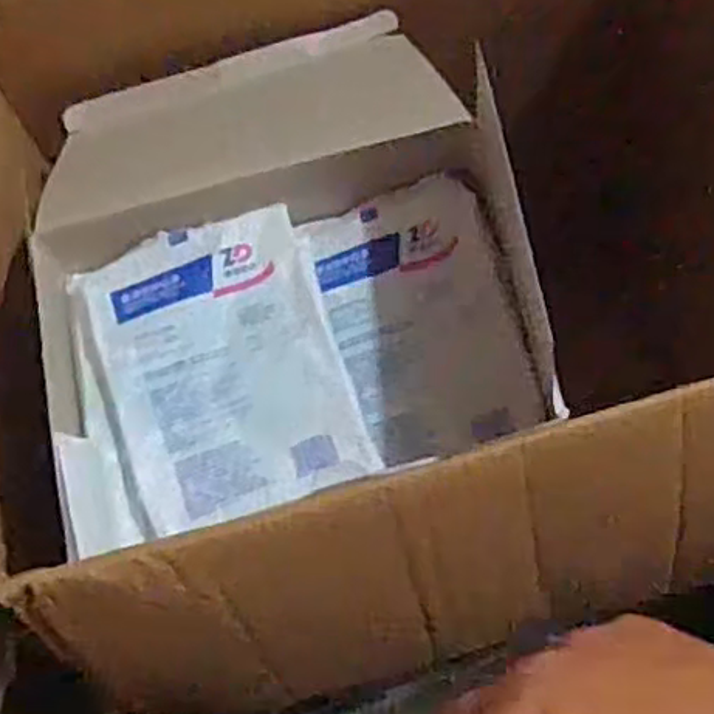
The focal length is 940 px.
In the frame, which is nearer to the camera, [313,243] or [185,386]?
[185,386]

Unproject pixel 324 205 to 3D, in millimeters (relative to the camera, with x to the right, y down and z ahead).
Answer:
(-20, -96, 587)

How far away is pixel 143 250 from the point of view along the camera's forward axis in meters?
0.566

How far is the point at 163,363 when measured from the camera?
1.757 feet

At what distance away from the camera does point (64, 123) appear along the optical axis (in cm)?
70.2

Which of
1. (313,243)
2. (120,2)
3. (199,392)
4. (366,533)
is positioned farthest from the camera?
(120,2)

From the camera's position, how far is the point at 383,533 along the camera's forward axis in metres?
0.468

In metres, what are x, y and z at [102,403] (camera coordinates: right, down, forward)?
(-0.142, 0.025, 0.541)

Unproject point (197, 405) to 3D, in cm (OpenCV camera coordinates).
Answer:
(-8.7, 2.6, 53.0)

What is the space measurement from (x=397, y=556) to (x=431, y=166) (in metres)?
0.241

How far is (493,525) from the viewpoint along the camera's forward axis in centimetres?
48.9

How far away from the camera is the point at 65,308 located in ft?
1.829

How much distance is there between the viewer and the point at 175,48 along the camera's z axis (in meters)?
0.720

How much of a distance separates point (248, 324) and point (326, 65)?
28.0 cm

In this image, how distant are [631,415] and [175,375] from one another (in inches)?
9.81

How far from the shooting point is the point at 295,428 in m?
0.527

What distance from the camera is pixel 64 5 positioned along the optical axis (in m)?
0.667

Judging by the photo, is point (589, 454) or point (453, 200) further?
point (453, 200)

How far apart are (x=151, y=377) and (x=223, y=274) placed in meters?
0.072

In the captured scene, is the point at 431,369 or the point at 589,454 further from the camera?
the point at 431,369

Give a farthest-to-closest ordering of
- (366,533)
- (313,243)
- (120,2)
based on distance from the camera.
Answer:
(120,2) → (313,243) → (366,533)

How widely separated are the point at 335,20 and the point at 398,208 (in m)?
0.215

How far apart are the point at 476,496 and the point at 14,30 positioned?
0.462m
